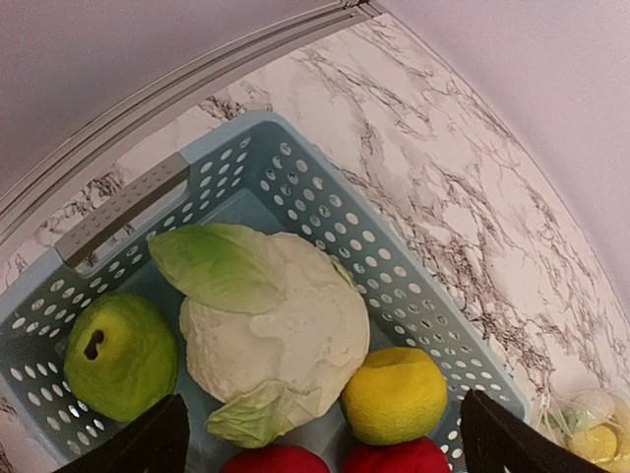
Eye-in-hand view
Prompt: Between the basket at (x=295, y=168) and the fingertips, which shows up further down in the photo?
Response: The fingertips are further down in the photo.

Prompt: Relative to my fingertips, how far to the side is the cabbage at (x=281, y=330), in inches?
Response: The horizontal offset in the image from the tool tip to the cabbage at (x=281, y=330) is 0.8 in left.

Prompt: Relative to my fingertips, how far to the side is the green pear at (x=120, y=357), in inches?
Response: The horizontal offset in the image from the tool tip to the green pear at (x=120, y=357) is 3.9 in left.

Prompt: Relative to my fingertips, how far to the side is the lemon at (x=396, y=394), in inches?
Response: The horizontal offset in the image from the tool tip to the lemon at (x=396, y=394) is 1.7 in right.

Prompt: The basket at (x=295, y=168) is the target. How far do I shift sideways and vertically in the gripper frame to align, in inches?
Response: The sideways and vertical offset from the gripper's axis to the basket at (x=295, y=168) is 0.7 in left and 1.8 in up.

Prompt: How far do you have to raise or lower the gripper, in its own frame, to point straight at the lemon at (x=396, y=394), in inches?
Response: For the arm to point straight at the lemon at (x=396, y=394), its up/down shift in the gripper frame is 2.7 in down.

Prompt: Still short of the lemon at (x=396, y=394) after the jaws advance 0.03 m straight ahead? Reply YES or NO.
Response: YES

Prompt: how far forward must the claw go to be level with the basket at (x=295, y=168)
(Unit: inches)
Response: Moving straight along its axis, the tool tip reaches the level of the basket at (x=295, y=168) after 5.6 in.

